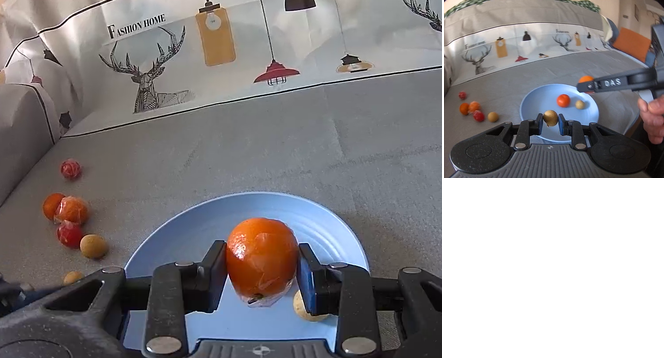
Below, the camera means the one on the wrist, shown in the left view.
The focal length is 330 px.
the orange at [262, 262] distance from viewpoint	5 in
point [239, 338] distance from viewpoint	9 in
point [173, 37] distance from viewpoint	24 in
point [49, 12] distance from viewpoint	24 in
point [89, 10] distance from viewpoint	23 in
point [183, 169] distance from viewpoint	17 in
